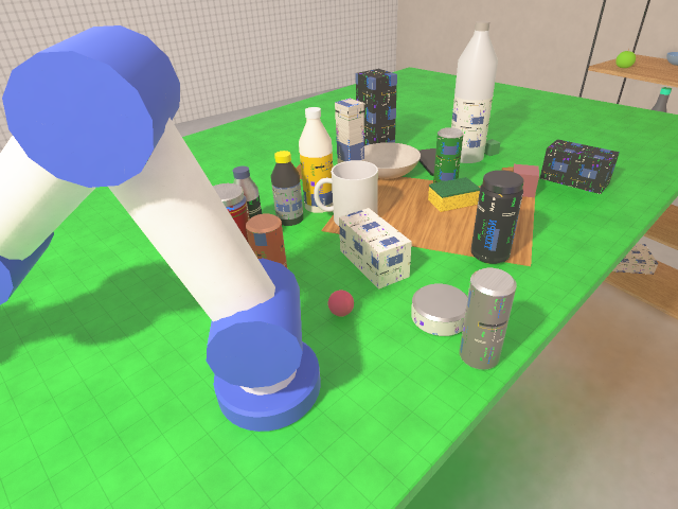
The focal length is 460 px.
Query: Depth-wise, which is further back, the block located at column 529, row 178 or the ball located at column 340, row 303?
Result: The block.
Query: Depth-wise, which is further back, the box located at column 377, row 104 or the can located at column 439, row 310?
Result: The box.
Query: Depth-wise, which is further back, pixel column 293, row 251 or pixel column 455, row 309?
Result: Pixel column 293, row 251.
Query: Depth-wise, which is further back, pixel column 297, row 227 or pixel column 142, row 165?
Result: Pixel column 297, row 227.
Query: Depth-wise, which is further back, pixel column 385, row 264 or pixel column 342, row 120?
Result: Pixel column 342, row 120.
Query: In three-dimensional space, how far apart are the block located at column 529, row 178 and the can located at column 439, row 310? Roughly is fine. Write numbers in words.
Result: Four hundred sixty-seven millimetres.
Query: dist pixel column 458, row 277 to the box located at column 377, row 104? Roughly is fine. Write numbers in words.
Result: Five hundred twenty-eight millimetres.
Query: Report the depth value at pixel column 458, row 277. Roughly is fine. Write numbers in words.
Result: Seven hundred sixty-eight millimetres.
